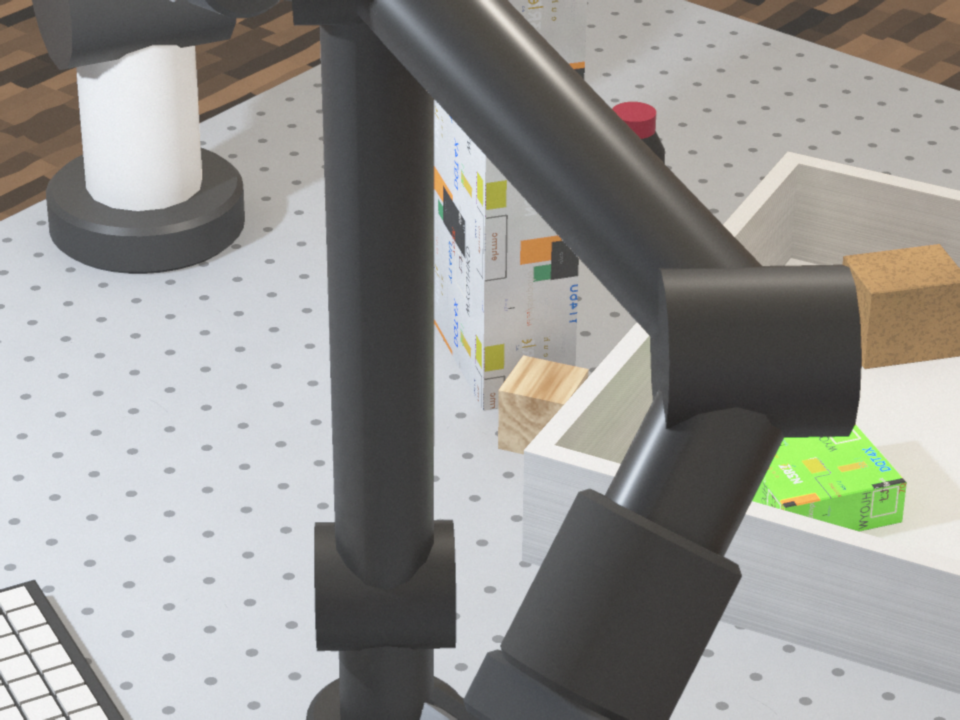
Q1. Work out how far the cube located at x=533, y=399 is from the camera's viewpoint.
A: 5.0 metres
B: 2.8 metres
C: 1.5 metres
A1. C: 1.5 metres

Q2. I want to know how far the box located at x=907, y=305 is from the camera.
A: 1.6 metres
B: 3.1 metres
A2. A: 1.6 metres

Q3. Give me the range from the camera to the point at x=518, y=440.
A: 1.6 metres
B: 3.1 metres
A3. A: 1.6 metres

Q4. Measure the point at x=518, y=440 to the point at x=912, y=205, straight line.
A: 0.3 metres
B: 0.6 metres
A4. A: 0.3 metres

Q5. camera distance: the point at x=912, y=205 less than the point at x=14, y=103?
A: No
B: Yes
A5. B: Yes

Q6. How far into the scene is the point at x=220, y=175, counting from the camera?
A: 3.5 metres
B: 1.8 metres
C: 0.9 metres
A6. B: 1.8 metres

